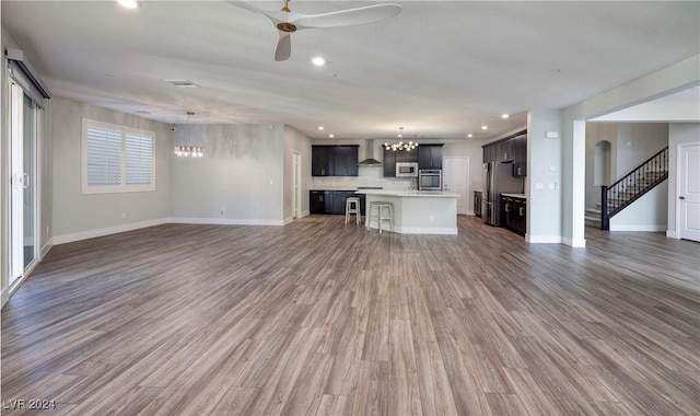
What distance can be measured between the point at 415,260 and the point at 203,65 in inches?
158

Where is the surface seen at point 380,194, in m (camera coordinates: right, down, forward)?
(0.74, -0.34, 8.76)

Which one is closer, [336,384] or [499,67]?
[336,384]

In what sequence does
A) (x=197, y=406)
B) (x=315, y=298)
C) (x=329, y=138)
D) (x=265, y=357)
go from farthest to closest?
(x=329, y=138)
(x=315, y=298)
(x=265, y=357)
(x=197, y=406)

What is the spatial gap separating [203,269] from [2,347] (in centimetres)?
231

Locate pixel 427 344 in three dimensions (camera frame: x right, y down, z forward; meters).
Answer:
(0.56, 0.99, 2.59)

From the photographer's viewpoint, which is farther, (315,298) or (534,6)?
(315,298)

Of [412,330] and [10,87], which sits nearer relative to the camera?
[412,330]

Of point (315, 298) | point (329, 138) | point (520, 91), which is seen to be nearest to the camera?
point (315, 298)

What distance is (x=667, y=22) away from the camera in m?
3.20

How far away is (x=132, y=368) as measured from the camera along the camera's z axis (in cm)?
224

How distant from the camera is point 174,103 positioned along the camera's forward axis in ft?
22.5

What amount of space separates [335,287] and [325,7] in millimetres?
2780

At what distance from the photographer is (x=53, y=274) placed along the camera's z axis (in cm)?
447

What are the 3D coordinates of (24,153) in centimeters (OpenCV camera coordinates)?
(-405, -67, 442)

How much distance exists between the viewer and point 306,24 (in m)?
2.64

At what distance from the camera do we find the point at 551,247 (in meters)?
6.60

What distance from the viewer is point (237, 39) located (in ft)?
12.3

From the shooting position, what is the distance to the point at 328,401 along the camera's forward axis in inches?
75.2

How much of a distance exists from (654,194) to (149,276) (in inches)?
438

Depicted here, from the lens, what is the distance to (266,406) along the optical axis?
6.09ft

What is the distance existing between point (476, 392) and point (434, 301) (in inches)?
61.0

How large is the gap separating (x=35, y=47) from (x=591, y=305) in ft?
21.7
